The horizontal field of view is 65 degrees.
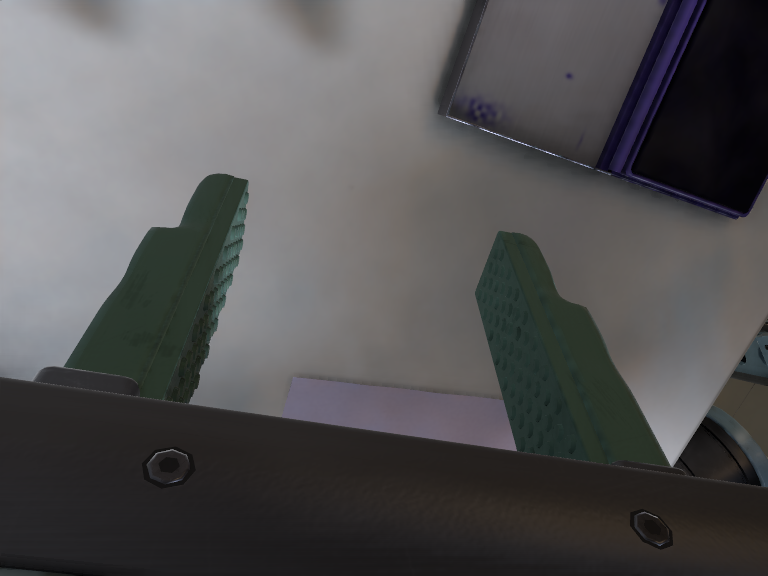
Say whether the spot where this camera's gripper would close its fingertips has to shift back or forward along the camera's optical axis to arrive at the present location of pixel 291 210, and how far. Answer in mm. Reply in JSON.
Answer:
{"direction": "forward", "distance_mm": 60}

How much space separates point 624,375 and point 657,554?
24.2 cm

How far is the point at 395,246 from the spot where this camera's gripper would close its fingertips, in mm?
77

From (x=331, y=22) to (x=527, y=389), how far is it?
0.447 ft

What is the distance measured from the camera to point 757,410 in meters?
1.195

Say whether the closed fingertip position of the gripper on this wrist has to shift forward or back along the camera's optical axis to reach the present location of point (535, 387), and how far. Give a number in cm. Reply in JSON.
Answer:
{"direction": "back", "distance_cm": 4.0}

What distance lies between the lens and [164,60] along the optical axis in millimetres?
183

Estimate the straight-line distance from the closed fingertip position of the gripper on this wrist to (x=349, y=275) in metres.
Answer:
0.077

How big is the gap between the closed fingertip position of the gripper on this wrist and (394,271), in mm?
81

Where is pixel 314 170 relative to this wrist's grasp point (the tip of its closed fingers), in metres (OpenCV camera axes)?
(-0.020, -0.028, 0.057)

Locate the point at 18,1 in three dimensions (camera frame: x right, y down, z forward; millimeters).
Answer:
(-101, -79, 168)

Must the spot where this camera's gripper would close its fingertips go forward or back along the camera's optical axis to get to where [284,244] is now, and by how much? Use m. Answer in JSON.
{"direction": "forward", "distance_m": 0.064}

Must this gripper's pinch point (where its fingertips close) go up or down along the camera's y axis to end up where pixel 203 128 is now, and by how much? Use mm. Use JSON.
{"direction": "up", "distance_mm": 39}

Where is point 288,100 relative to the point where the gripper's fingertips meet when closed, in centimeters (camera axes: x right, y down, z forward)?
(-2.7, -4.9, 4.6)

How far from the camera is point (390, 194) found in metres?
0.220

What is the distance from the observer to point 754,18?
224 millimetres

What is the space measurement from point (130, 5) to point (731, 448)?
1.758 feet

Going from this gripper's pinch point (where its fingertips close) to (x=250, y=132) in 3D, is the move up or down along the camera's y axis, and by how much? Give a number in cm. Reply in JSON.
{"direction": "up", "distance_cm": 3.9}

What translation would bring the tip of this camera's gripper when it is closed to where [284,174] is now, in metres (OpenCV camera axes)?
(-0.030, -0.027, 0.055)

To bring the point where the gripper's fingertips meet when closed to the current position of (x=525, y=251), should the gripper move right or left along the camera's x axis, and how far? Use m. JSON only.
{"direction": "right", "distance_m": 0.037}
